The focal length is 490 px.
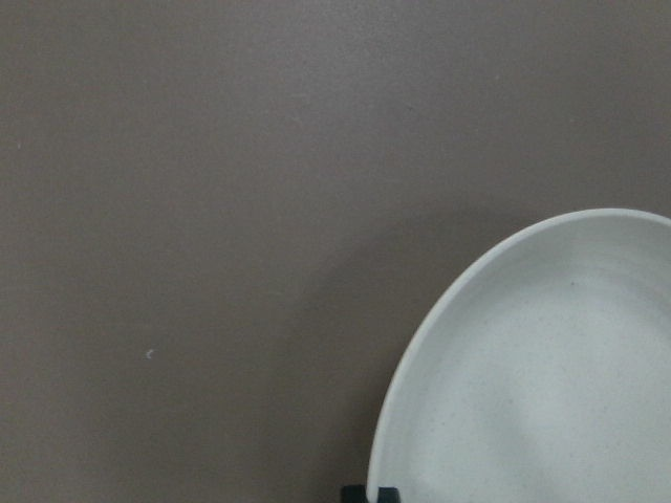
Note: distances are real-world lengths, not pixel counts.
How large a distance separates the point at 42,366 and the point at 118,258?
4.0cm

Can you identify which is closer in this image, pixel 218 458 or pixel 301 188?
pixel 218 458

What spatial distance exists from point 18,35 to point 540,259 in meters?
0.205

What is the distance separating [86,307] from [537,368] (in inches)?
6.63

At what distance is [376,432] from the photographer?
0.171 m

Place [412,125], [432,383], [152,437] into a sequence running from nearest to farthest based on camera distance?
[152,437] < [432,383] < [412,125]

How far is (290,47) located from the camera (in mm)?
192

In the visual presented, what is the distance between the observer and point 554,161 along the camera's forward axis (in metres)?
0.226

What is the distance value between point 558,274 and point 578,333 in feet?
0.090

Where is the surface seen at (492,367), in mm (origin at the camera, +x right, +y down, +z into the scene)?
(61, 44, 191)

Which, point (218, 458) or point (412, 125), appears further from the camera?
point (412, 125)

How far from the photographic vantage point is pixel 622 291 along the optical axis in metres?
0.208

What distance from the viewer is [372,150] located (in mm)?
197

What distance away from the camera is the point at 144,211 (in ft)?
0.542

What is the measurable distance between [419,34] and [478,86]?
1.37 inches

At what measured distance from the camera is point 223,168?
176 millimetres

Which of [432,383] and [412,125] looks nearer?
[432,383]

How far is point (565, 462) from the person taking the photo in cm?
19.6

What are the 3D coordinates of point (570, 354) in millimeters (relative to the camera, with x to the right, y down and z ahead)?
(97, 42, 202)

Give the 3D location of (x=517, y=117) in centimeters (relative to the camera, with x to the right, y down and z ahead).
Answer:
(8.3, -6.3, 22.3)

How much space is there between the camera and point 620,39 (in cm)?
25.4

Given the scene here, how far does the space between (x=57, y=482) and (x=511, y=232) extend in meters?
0.190

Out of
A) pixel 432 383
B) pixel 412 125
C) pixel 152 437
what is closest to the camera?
pixel 152 437
